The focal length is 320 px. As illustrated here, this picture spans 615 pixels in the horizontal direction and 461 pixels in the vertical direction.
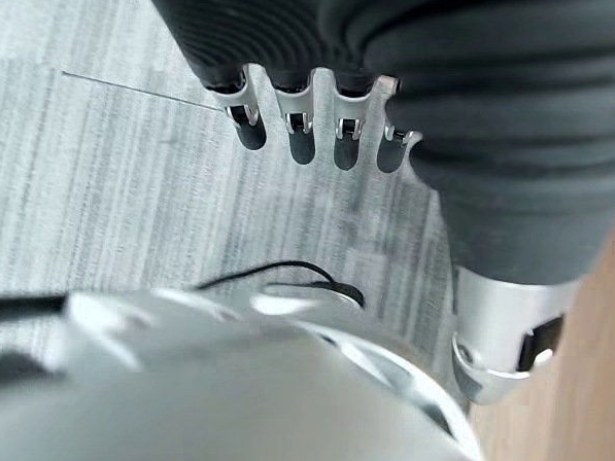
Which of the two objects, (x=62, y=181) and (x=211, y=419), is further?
(x=62, y=181)

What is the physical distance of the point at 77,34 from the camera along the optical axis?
0.569 m

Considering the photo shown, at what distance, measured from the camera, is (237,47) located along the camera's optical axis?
0.257 ft

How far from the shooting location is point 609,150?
42 mm

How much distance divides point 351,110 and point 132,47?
0.583 metres

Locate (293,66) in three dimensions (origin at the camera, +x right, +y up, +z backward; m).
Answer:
(-0.003, 0.040, -0.081)

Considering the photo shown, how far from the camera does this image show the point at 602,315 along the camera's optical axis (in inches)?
20.13

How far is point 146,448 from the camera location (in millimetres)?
93

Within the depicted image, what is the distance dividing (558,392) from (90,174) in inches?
33.81

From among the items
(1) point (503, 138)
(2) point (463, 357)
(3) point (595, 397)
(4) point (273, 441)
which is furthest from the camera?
(3) point (595, 397)

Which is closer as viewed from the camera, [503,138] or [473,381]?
[503,138]

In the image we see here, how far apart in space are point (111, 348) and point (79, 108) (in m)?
0.585

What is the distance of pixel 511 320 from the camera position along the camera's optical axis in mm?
59

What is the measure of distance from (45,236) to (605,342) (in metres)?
0.947

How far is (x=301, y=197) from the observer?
571 mm

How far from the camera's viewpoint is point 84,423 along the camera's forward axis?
9.6cm

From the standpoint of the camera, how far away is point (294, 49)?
7.4 cm

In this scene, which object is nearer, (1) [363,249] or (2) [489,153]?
(2) [489,153]

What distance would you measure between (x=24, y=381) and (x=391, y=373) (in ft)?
0.462

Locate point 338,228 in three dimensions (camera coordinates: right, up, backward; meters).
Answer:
(0.056, 0.003, -0.571)

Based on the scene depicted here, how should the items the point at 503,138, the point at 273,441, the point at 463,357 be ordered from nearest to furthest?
the point at 503,138, the point at 463,357, the point at 273,441

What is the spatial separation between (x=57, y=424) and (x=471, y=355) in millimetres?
117

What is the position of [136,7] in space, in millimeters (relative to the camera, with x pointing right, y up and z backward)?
(-289, 378, -575)
